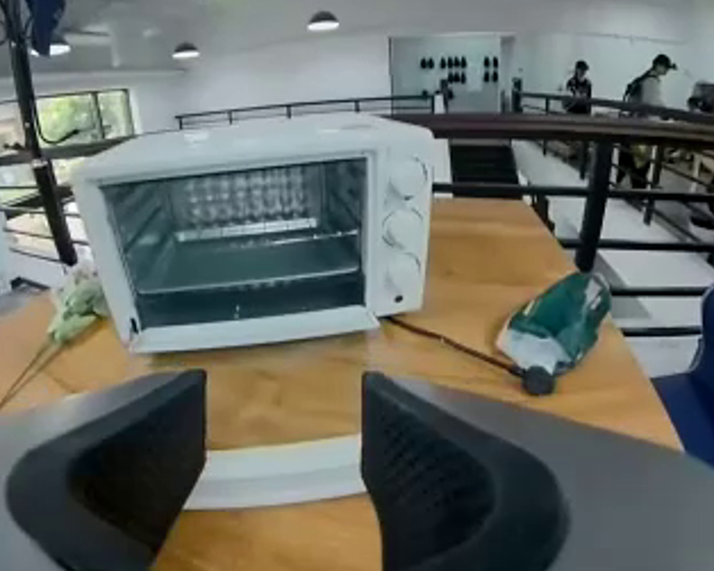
point x=560, y=358 z distance from camera ... 392 mm.
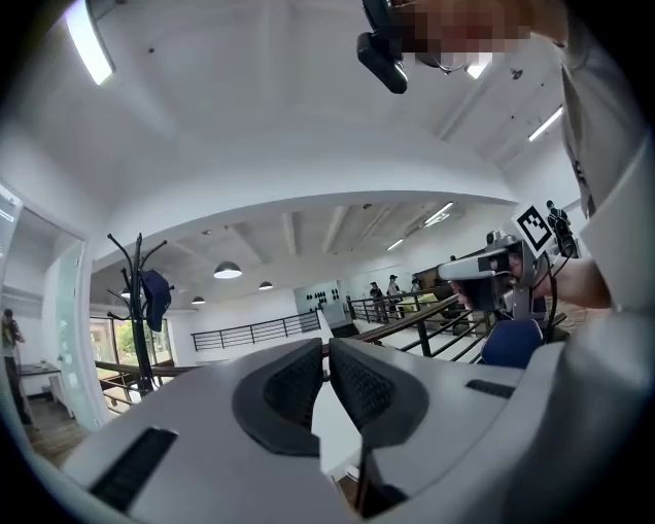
point x=316, y=145 z distance from camera ... 1380 mm.
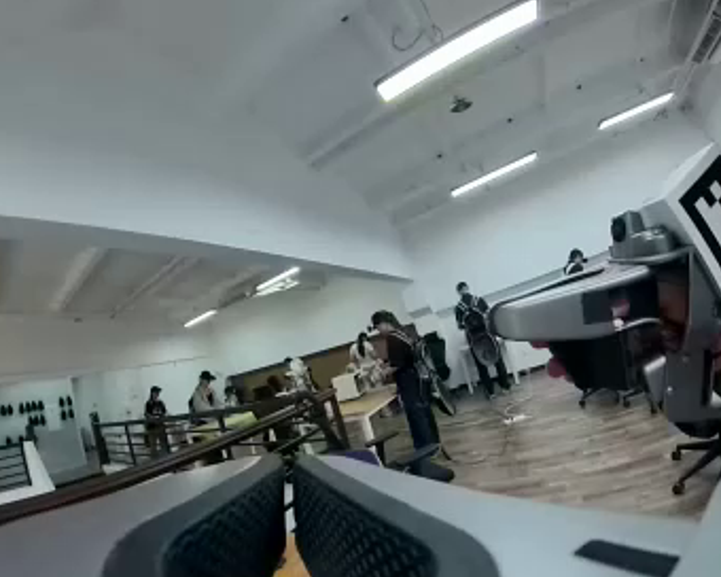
point x=490, y=143 z distance from camera ... 4294 mm.
